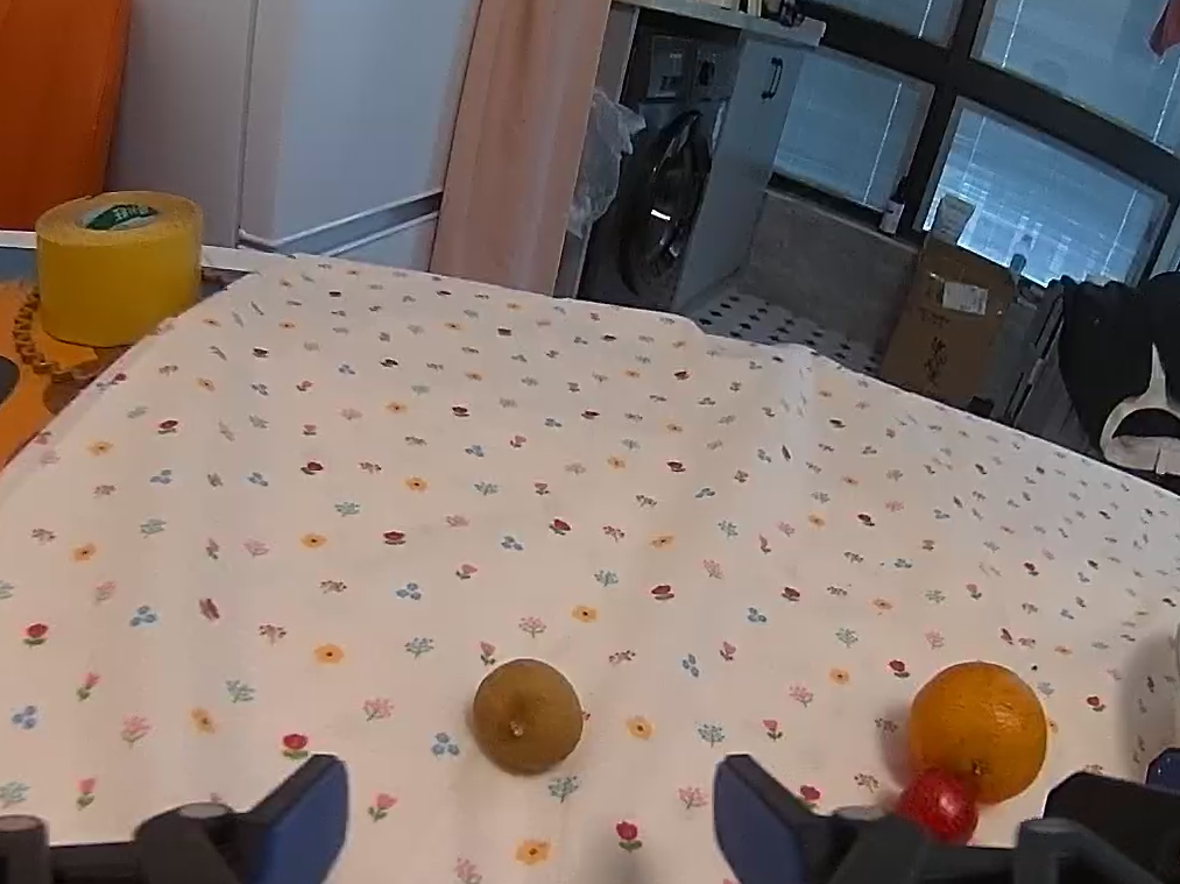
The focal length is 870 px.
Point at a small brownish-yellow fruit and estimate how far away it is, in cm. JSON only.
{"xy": [528, 715], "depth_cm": 20.6}
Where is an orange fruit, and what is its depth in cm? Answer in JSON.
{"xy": [981, 726], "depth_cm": 21.2}
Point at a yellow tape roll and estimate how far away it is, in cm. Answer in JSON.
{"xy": [120, 257], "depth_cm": 32.6}
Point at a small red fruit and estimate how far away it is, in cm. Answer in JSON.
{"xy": [941, 805], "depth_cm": 20.5}
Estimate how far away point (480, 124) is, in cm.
101.8
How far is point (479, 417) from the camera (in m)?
0.343
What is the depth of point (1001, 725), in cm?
21.2
